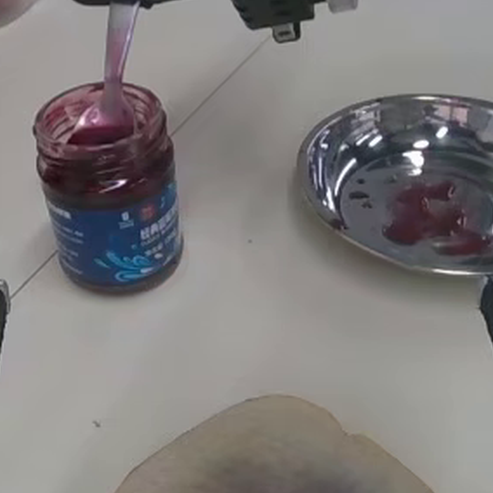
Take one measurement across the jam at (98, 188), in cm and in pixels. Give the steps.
Real size: about 5.3 cm
Endpoints: (45, 194), (174, 181)
Apparent size = sqrt((174 - 45)^2 + (194 - 181)^2) = 130 px
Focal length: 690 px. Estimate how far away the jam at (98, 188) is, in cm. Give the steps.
Depth = focal length * real size / apparent size = 690 * 5.3 / 130 = 28.1 cm
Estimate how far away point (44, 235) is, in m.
0.346
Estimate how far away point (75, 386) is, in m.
0.275
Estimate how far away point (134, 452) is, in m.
0.250
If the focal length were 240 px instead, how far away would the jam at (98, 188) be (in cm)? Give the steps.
Depth = focal length * real size / apparent size = 240 * 5.3 / 130 = 9.8 cm
